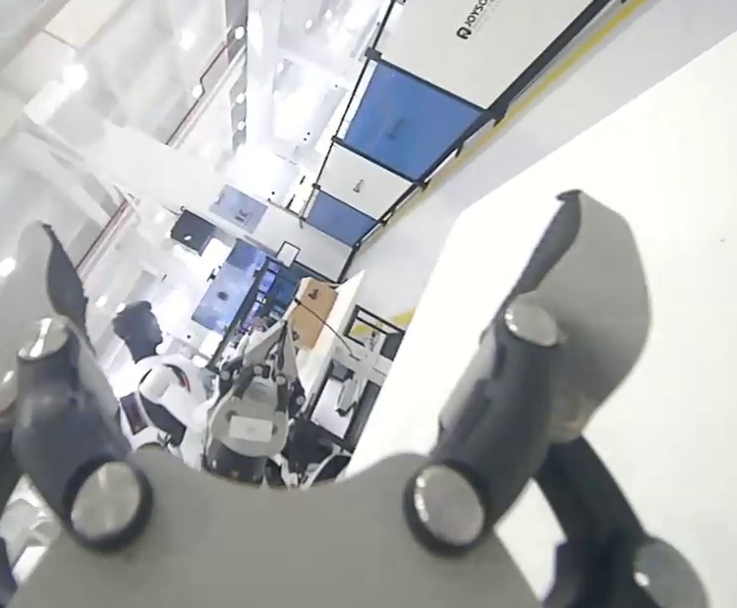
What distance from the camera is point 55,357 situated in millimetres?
76

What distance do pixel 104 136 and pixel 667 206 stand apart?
4.867 meters

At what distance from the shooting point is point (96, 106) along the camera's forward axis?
11.894 feet

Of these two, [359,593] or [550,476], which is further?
[550,476]

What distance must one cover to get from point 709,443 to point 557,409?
25.9 cm

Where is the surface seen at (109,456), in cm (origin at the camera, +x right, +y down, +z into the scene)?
(-4.0, 2.2, 7.0)

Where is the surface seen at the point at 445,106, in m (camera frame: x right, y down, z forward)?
(0.608, -1.570, 3.289)

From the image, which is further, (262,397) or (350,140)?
(350,140)

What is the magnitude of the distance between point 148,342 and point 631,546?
1.867m

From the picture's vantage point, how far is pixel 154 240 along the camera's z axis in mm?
5223

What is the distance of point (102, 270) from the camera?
5.151 meters

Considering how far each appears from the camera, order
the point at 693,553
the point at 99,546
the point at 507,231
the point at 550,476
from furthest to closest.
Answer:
the point at 507,231 > the point at 693,553 > the point at 550,476 > the point at 99,546

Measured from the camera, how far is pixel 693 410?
0.308m

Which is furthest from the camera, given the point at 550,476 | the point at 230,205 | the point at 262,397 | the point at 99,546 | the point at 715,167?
the point at 230,205

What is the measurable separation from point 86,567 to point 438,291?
2.632ft

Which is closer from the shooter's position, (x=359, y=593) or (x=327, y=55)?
(x=359, y=593)

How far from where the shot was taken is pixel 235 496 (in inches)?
2.69

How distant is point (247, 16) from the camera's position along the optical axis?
4627 mm

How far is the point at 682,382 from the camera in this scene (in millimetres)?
319

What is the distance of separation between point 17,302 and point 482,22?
10.297ft

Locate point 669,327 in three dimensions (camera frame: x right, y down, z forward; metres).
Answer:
(0.203, 0.008, 0.342)

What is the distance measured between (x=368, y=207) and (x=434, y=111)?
72.28 inches

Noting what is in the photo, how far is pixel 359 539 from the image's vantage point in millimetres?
68
